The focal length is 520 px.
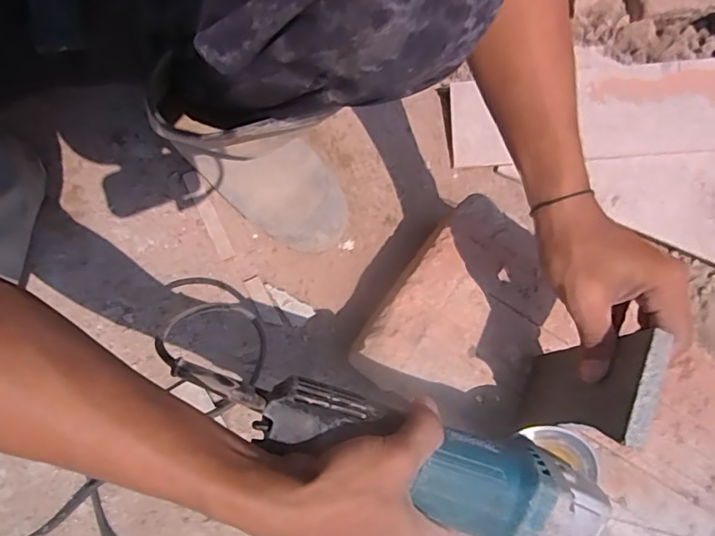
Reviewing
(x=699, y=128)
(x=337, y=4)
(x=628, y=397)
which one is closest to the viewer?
(x=337, y=4)

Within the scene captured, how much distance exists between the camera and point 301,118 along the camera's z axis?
0.321 meters

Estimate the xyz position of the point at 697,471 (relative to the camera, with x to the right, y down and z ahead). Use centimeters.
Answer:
(30.2, 18.6, 50.1)

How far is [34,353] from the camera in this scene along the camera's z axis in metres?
0.226

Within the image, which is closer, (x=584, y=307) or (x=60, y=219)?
(x=584, y=307)

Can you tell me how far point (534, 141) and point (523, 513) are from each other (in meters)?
0.246

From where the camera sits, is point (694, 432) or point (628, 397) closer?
point (628, 397)

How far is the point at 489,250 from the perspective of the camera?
515mm

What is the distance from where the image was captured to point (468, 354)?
0.486 m

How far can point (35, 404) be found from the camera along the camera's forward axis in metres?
0.222

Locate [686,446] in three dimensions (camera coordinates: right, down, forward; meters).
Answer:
(0.296, 0.166, 0.508)

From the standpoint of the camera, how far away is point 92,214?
1.768ft

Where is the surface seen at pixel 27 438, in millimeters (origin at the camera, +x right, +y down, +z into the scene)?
(-158, 81, 222)

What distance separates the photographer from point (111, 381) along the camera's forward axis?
0.248 metres

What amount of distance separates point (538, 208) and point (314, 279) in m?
0.259

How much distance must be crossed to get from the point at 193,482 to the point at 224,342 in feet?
0.989

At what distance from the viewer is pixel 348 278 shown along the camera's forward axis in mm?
590

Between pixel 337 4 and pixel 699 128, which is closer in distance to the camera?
pixel 337 4

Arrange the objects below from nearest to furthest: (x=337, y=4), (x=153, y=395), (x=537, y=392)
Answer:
(x=337, y=4)
(x=153, y=395)
(x=537, y=392)

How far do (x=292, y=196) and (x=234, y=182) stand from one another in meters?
0.062

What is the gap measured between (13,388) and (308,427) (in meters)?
0.163

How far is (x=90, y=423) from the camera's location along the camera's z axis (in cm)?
23.1

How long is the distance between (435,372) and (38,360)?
0.333 m
